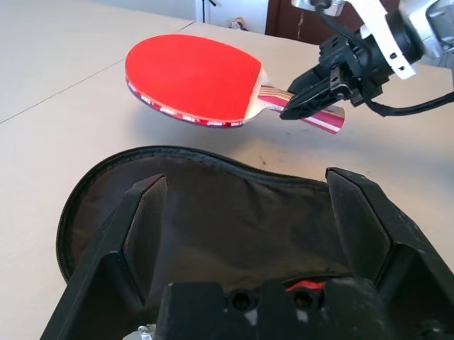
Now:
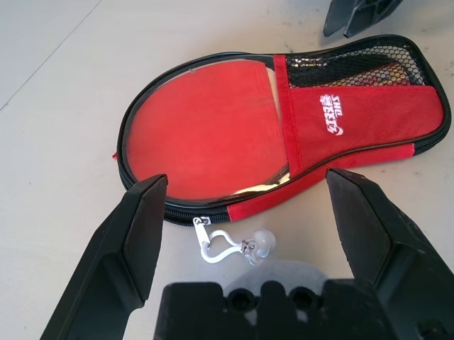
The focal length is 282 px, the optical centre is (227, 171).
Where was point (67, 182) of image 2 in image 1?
[12, 248]
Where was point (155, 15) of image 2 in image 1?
[143, 103]
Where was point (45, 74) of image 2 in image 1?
[17, 127]
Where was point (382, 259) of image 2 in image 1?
on the gripper
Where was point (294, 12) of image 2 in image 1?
[262, 132]
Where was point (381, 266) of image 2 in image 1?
on the gripper
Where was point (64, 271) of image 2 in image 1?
out of view
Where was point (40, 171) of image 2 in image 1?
out of view
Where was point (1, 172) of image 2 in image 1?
out of view
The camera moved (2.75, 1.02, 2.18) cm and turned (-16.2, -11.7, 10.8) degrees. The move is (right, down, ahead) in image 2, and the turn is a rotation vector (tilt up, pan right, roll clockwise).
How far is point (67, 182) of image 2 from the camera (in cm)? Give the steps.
Same point in image 1: (12, 248)
Lens distortion: small
Corrected for the turn = (12, 248) rotated by (16.2, 11.7, -10.8) degrees = (107, 190)
Disparity in x = 107 − 67 = 40 px
Pixels from centre = 107 − 227 = -120 px
Depth = (focal length × move right − pixels from centre × move ahead) / disparity = (282 × 2.75 − (-120) × 2.18) / 40 = (775.5 − (-261.6)) / 40 = 1037.1 / 40 = 25.9 cm
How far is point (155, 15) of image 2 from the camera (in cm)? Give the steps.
Same point in image 1: (143, 103)
Lens distortion: small
Corrected for the turn = (143, 103) rotated by (16.2, 11.7, -10.8) degrees = (178, 29)
Disparity in x = 178 − 155 = 23 px
Pixels from centre = 178 − 227 = -49 px
Depth = (focal length × move right − pixels from centre × move ahead) / disparity = (282 × 2.75 − (-49) × 2.18) / 23 = (775.5 − (-106.82)) / 23 = 882.32 / 23 = 38.4 cm
